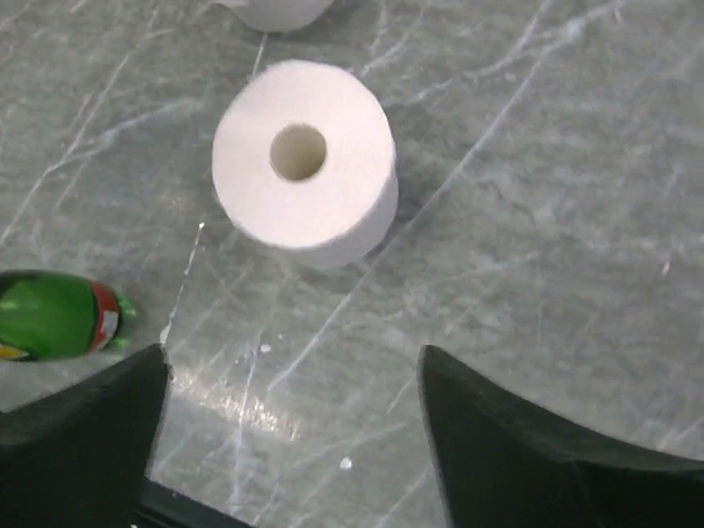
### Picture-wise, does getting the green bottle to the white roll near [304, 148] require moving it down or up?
up

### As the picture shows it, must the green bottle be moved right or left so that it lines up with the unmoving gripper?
right

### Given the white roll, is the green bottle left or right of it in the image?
left

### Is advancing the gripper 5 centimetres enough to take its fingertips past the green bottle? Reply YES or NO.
NO

